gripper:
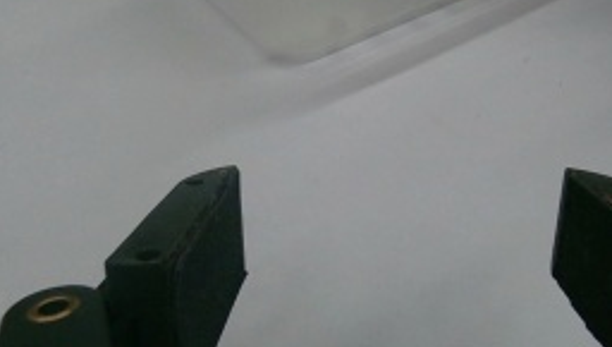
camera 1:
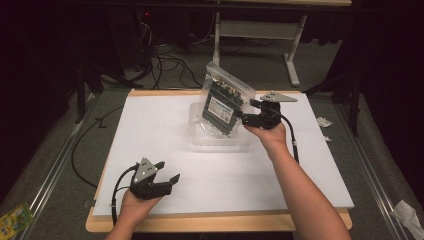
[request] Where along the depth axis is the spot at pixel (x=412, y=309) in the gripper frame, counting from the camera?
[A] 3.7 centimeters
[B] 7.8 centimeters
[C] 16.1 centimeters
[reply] C
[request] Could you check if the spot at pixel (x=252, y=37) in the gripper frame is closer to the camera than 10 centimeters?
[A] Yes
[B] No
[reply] B
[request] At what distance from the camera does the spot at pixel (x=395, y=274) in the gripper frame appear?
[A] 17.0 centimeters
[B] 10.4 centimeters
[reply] A
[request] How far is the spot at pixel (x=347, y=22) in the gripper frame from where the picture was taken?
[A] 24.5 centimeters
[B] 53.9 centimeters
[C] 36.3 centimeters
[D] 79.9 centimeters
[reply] A
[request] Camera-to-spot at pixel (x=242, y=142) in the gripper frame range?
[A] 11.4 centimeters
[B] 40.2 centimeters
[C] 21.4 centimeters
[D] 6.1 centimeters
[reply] C
